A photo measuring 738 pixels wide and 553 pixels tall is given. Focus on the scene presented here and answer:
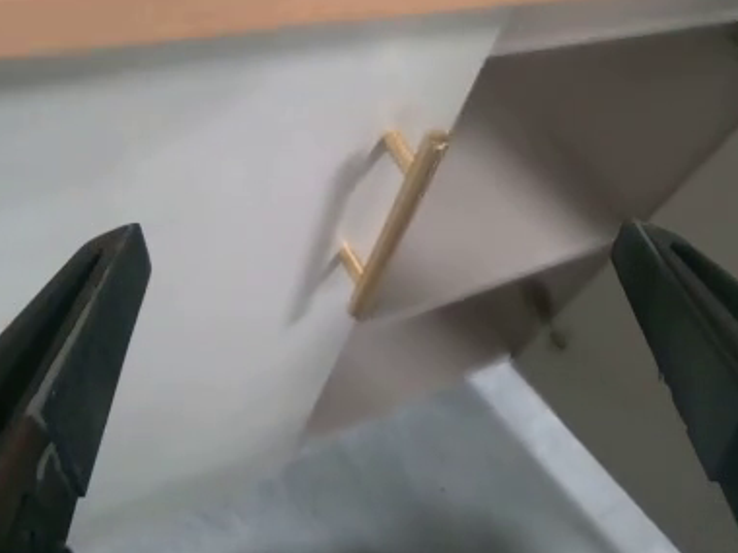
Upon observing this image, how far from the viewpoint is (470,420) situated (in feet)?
3.243

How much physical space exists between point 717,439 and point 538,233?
605mm

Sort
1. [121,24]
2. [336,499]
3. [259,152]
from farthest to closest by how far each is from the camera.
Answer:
[336,499] → [259,152] → [121,24]

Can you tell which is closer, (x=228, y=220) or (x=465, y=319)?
(x=228, y=220)

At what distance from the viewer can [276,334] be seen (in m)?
0.410

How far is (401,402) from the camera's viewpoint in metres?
0.836

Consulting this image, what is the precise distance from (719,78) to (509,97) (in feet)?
0.868

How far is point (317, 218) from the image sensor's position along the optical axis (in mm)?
314

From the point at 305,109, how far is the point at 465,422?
811mm

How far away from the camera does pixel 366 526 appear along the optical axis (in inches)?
33.54

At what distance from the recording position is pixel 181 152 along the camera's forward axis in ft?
0.732

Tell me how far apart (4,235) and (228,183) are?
3.29 inches

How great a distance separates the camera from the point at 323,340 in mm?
476

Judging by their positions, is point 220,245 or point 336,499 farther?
point 336,499

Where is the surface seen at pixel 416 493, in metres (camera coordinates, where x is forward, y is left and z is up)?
(0.900, -0.066, -0.307)

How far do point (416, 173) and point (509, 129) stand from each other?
1.687 ft

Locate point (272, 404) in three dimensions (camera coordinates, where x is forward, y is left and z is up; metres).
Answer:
(0.534, 0.082, -0.108)

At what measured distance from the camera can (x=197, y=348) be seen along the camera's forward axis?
0.360 m

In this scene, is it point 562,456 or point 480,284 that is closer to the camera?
point 480,284

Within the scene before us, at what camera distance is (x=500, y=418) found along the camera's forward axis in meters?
1.007

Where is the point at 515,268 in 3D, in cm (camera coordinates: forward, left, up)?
(65.0, -14.8, 0.9)

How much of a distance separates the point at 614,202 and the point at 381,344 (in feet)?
1.132

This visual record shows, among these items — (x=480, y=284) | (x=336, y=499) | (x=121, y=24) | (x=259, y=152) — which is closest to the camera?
(x=121, y=24)
